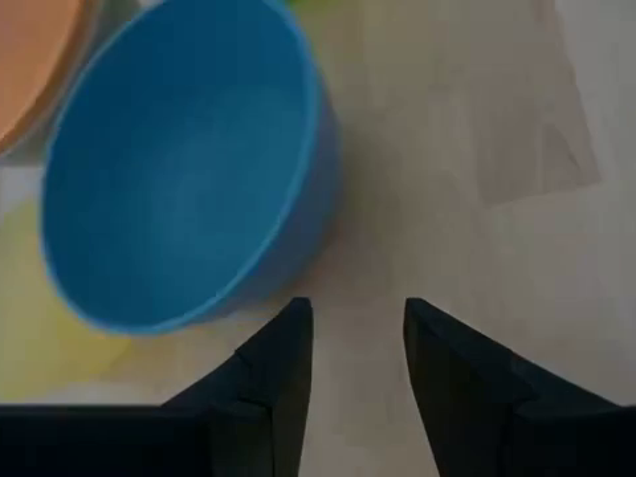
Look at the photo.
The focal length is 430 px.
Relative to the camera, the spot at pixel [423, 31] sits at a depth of 22.9 cm.
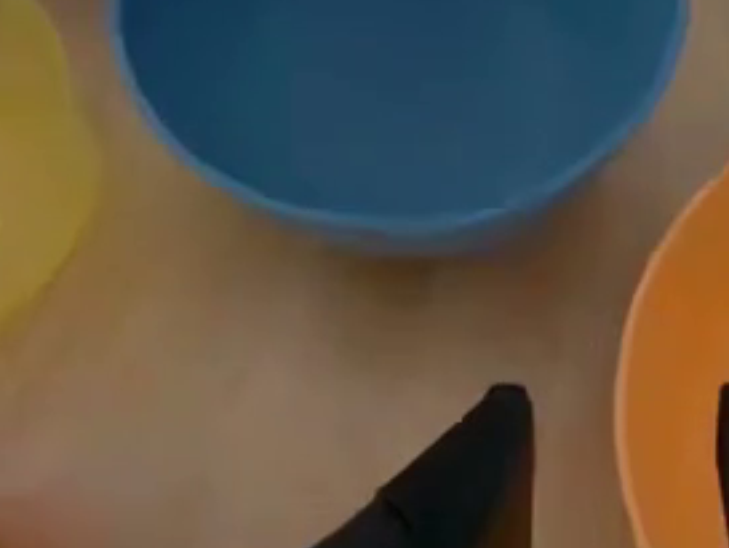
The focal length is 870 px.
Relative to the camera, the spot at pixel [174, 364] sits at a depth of 28.0 cm.
